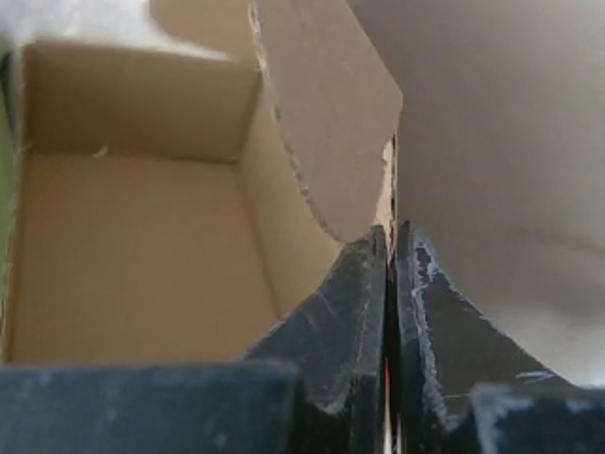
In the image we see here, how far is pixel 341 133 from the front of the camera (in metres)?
0.14

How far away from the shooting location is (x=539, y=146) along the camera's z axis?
0.22 meters

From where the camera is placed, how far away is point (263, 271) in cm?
28.3

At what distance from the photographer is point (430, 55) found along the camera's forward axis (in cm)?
25.6

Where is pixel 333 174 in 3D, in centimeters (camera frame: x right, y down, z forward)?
(0.6, -1.0, 14.8)

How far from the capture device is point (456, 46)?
24.6 centimetres

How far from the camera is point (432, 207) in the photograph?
257 mm

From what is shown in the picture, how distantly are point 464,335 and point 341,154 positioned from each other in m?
0.06

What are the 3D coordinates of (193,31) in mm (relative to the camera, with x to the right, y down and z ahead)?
(-41, -75, 285)

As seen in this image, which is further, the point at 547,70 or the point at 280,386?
the point at 547,70

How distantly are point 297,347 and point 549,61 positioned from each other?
163 millimetres

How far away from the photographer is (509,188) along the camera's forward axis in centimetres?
23.1

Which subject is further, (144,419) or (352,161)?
(352,161)

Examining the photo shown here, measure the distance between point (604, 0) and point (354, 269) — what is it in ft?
0.45

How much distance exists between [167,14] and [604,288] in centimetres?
18.8

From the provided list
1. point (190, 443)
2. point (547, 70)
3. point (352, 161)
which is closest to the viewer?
point (190, 443)

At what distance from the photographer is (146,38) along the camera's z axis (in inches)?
16.56

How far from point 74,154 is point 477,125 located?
0.546 feet

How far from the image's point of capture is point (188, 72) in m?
0.29

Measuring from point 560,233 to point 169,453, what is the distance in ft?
0.66

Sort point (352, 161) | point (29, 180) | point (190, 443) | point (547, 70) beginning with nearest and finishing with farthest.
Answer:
point (190, 443) < point (352, 161) < point (547, 70) < point (29, 180)

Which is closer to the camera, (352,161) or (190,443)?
(190,443)

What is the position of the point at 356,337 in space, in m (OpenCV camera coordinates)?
(0.007, 0.013, 0.090)
